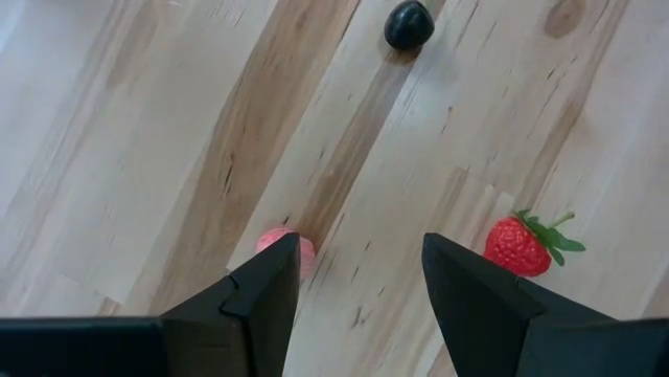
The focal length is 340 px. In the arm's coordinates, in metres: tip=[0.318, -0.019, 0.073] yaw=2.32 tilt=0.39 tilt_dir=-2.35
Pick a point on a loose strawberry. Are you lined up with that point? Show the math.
Loose strawberry: pixel (520, 243)
Spot straight below the gripper: (357, 231)
Gap right in the image ≈ 0.081 m
Gap up in the image ≈ -0.004 m
Image right, in the arm's axes = (cos(yaw), sin(yaw)) = (cos(2.32), sin(2.32)) = (-0.681, 0.732)
Image up, in the arm's axes = (-sin(yaw), cos(yaw)) = (-0.732, -0.681)
Move = gap right × image right + gap up × image up = 0.081 × (-0.681, 0.732) + (-0.004) × (-0.732, -0.681) = (-0.052, 0.062) m
New position = tip + move = (0.318, -0.019) + (-0.052, 0.062) = (0.266, 0.043) m
Distance to move = √((-0.052)² + 0.062²) = 0.081 m
Lined up (within 0.02 m)? 0.081 ≥ 0.02, so no
